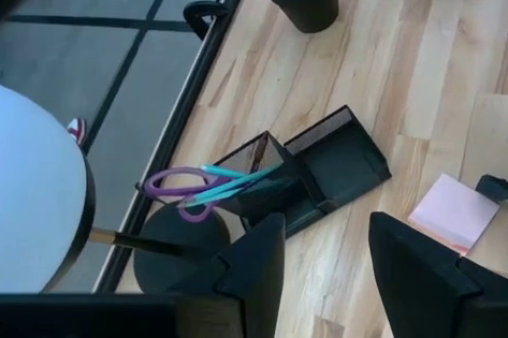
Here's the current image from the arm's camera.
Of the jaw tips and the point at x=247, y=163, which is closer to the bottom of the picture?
the jaw tips

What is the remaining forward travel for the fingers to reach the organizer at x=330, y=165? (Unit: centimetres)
about 37.2 centimetres

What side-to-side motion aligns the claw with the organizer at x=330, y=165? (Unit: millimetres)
35 millimetres to the right

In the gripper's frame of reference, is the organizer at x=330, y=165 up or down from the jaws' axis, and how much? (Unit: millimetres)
109 millimetres down

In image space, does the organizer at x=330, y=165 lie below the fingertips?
no

